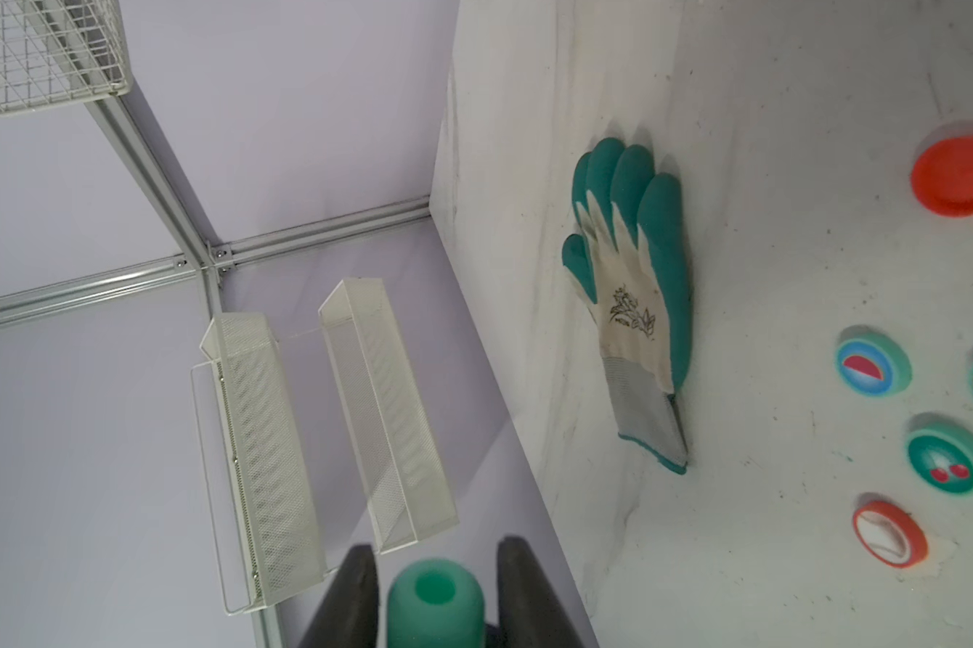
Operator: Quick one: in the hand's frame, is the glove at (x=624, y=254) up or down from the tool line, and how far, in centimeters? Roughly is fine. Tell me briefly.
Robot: Move the gripper 4 cm down.
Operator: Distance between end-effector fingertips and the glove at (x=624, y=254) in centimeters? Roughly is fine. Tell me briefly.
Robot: The glove at (x=624, y=254) is 29 cm away.
